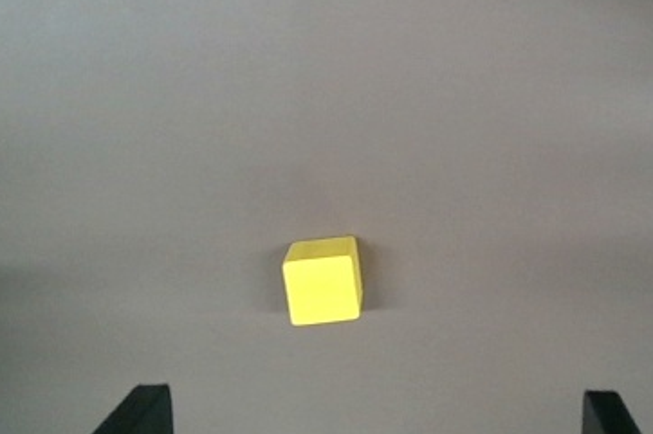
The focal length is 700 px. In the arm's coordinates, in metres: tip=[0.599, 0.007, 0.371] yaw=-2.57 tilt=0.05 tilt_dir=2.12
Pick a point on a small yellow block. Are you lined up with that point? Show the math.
Small yellow block: at (320, 269)
Where the gripper would land: (411, 151)
Gap right in the image ~ -0.066 m
Gap up in the image ~ -0.077 m
Image right, in the arm's axes = (cos(yaw), sin(yaw)) = (cos(-2.57), sin(-2.57)) = (-0.841, -0.541)
Image up, in the arm's axes = (-sin(yaw), cos(yaw)) = (0.541, -0.841)
Move = gap right * image right + gap up * image up = -0.066 * (-0.841, -0.541) + (-0.077) * (0.541, -0.841) = (0.014, 0.100) m
Goal = tip + move = (0.599, 0.007) + (0.014, 0.100) = (0.613, 0.107) m
Distance to move = sqrt(0.014**2 + 0.100**2) = 0.101 m
Lined up (within 0.02 m)? 0.101 >= 0.02, so no
